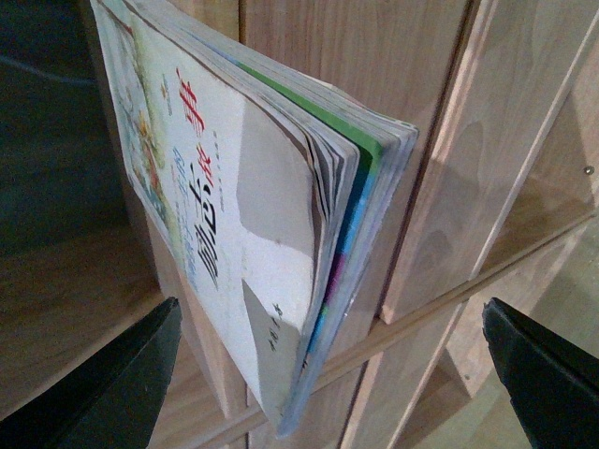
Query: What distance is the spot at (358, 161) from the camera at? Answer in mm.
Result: Somewhere near 71 mm.
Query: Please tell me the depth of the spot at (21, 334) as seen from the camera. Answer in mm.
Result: Roughly 344 mm from the viewpoint.
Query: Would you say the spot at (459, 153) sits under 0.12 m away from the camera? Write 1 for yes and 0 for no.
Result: 0
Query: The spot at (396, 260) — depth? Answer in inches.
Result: I'd say 12.5 in.
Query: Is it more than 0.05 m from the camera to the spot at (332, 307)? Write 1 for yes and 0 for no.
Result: 1
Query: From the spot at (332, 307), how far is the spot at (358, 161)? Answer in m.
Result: 0.046 m
